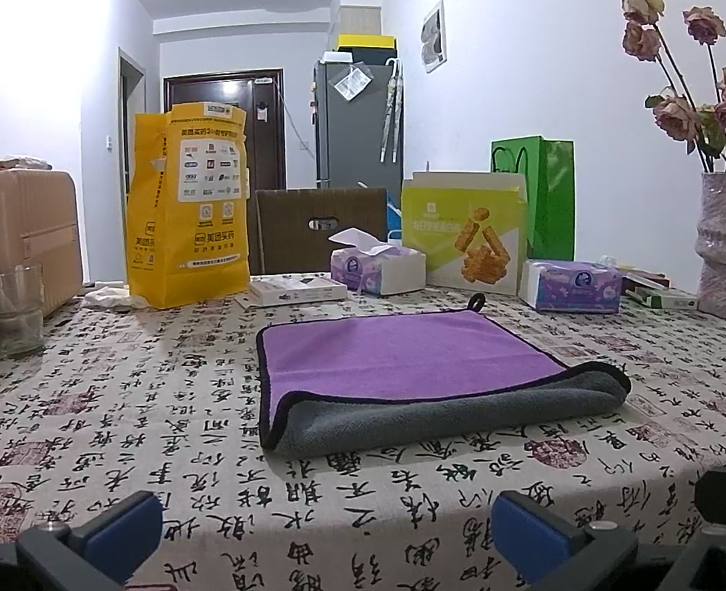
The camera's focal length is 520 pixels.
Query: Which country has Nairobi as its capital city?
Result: Kenya
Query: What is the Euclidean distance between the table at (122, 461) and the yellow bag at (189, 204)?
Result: approx 48.5 centimetres
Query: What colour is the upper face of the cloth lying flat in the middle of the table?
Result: It is purple.
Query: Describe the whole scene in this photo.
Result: A two-tone cloth lies partly folded on a table covered with a tablecloth printed with Chinese characters. Behind it are a paper bag, packs of tissues, boxes, a green bag and a vase of flowers. A chair, a refrigerator and a dark door are visible further back in the room, and gripper fingers show at the bottom edge.
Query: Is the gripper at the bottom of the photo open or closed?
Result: Open
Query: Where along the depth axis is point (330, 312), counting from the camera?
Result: Roughly 69.0 centimetres from the viewpoint.
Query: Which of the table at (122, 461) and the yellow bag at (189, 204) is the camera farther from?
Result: The yellow bag.
